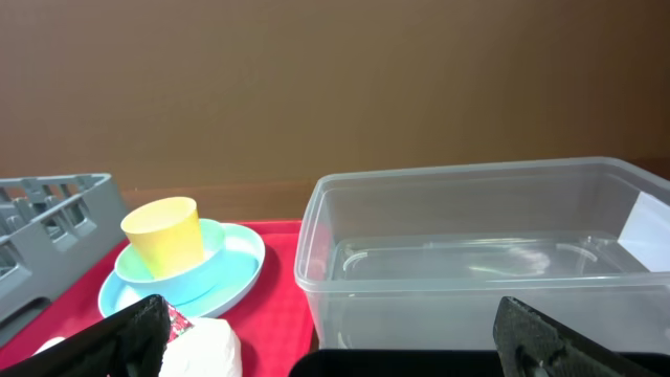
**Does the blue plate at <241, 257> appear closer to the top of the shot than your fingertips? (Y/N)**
Y.

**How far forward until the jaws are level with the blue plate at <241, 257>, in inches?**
10.5 inches.

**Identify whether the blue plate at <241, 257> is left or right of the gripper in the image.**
Left.

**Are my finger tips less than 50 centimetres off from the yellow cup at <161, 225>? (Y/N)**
Y.

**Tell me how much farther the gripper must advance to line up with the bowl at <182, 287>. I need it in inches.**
7.6 inches.

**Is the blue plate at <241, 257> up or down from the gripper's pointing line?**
Down.

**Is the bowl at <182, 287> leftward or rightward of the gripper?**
Left.

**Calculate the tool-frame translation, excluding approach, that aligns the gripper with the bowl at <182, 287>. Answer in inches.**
Left: 5.9 inches and down: 6.3 inches.

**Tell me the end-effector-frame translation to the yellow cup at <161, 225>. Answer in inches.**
Left: 7.0 inches, down: 4.4 inches and forward: 9.0 inches.

